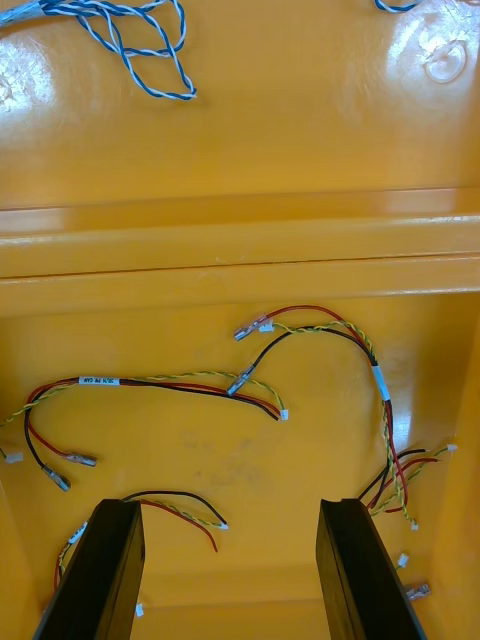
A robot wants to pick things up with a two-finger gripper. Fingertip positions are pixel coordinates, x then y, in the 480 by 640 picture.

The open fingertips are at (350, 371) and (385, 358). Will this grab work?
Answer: No

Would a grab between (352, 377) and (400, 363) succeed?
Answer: No

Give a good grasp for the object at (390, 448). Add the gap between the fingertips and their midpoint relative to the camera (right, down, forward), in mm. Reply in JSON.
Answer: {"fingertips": [[364, 432], [409, 420]], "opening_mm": 29, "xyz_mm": [98, 67, 247]}

